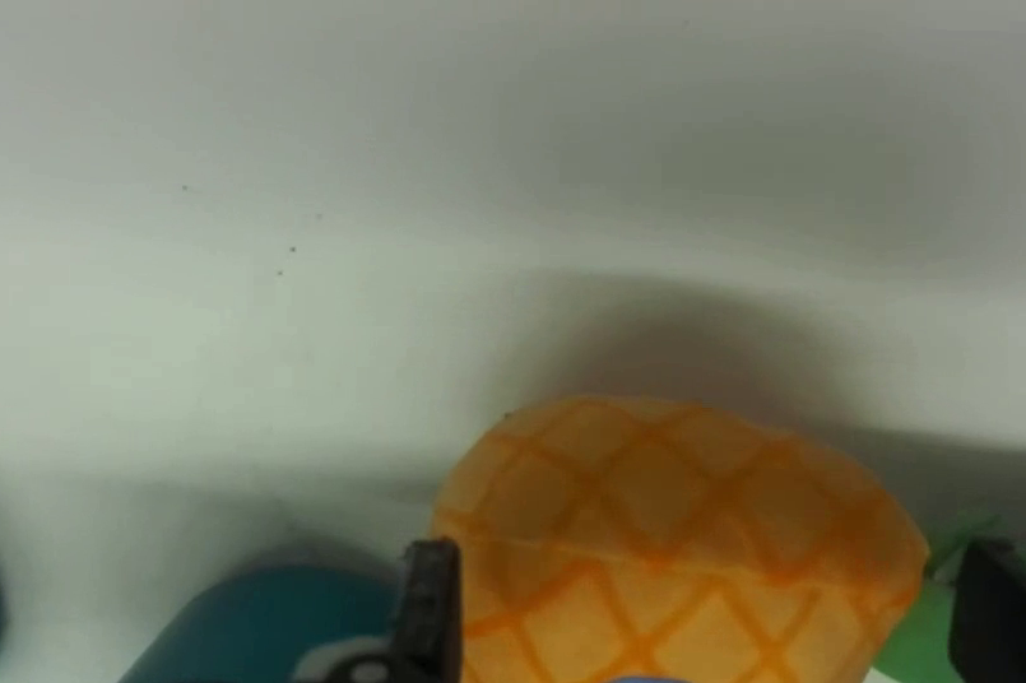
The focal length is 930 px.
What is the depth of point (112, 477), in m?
0.27
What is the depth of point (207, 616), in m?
0.25
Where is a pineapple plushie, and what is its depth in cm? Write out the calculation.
Location: (697, 556)
Opposite edges: (442, 489), (867, 669)
Size in pixels = √((867 − 442)² + (669 − 489)²) = 462 px
Actual size ≈ 8.9 cm
Distance = focal length × actual size / size in pixels = 930 × 8.9 / 462 = 17.9 cm
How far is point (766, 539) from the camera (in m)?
0.17
